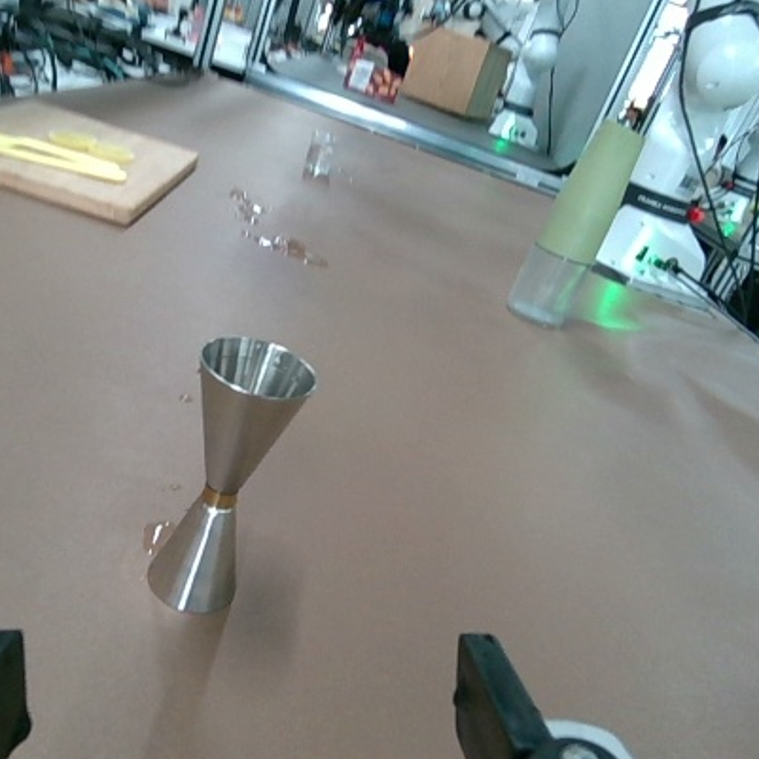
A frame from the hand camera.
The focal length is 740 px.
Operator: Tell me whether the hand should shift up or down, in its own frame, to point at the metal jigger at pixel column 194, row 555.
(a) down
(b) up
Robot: (a)
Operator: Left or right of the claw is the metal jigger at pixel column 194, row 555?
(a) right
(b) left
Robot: (b)
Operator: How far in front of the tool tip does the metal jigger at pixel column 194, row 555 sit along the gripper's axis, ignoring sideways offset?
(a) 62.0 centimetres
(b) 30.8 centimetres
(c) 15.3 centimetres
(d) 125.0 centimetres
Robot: (c)
